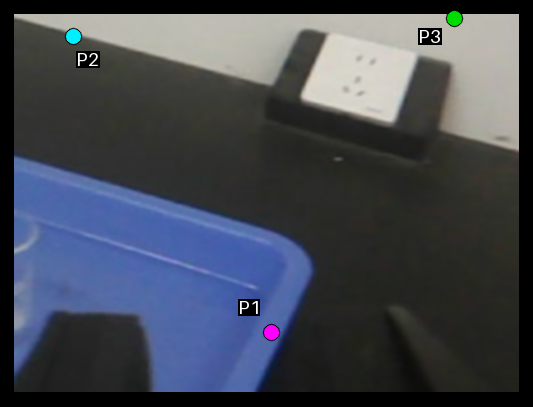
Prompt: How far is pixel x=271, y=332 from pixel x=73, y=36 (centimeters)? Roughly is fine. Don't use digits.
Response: fifty-five centimetres

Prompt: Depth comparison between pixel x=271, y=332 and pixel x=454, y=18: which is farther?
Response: pixel x=454, y=18

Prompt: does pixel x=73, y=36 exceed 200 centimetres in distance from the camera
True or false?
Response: false

